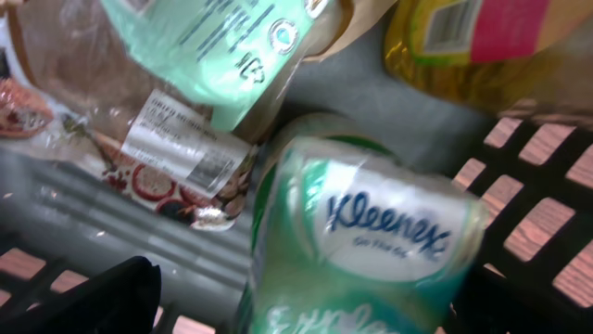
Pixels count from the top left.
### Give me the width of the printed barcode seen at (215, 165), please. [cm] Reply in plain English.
The width across the printed barcode seen at (215, 165) works out to 1.3 centimetres.

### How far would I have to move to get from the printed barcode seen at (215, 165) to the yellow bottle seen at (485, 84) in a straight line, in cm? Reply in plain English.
The actual distance between the printed barcode seen at (215, 165) and the yellow bottle seen at (485, 84) is close to 11.2 centimetres.

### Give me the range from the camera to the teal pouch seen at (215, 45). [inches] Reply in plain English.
The estimated depth of the teal pouch seen at (215, 45) from the camera is 4.3 inches.

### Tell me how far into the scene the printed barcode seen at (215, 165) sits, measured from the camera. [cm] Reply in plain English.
From where the picture was taken, the printed barcode seen at (215, 165) is about 14.3 centimetres away.

